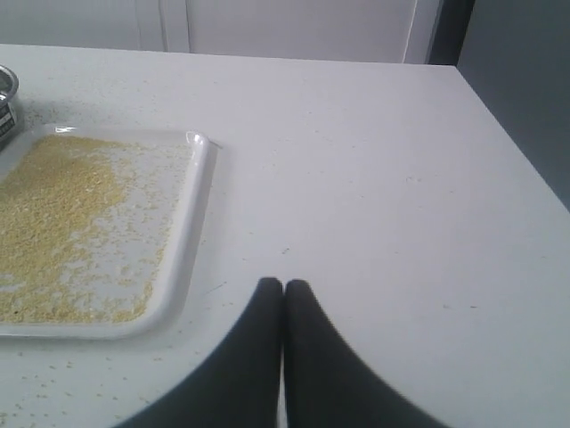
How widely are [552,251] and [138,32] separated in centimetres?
69.9

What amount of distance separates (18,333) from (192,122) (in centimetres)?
29.9

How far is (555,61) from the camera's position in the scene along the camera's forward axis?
44.4 cm

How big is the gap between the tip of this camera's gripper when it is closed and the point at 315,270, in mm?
220

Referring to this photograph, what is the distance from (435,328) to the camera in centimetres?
29.9

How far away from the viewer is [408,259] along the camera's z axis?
34.9 cm

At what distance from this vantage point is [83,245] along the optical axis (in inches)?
13.75

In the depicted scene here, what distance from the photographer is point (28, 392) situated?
257 mm

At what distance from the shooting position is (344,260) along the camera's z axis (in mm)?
346

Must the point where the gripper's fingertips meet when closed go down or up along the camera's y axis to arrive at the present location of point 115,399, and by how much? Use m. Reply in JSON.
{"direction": "down", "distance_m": 0.086}

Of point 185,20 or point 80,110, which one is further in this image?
point 185,20

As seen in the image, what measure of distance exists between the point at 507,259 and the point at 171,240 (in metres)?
0.269

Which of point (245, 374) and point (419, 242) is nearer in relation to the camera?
point (245, 374)

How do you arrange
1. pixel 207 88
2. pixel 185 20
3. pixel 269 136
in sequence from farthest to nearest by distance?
pixel 185 20 > pixel 207 88 > pixel 269 136

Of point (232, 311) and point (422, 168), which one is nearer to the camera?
point (232, 311)

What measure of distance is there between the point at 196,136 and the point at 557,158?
36.3 centimetres

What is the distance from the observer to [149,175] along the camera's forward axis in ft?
1.407

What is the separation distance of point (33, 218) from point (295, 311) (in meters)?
0.350

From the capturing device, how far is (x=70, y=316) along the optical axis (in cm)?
29.9

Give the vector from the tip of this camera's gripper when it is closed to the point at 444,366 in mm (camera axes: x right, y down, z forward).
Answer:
(101, 75, 157)

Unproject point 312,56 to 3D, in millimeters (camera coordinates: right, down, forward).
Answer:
(49, -243, 775)

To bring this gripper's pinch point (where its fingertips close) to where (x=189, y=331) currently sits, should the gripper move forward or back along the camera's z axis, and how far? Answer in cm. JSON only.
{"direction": "forward", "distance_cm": 17.2}

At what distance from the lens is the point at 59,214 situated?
14.87 inches

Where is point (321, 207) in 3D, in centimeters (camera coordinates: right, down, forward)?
(3.4, 1.1, 39.9)

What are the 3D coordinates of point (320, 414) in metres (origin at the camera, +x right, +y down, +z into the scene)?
(0.005, 0.031, 0.062)

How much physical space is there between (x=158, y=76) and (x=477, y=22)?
0.460 meters

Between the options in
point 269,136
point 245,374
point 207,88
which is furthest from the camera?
point 207,88
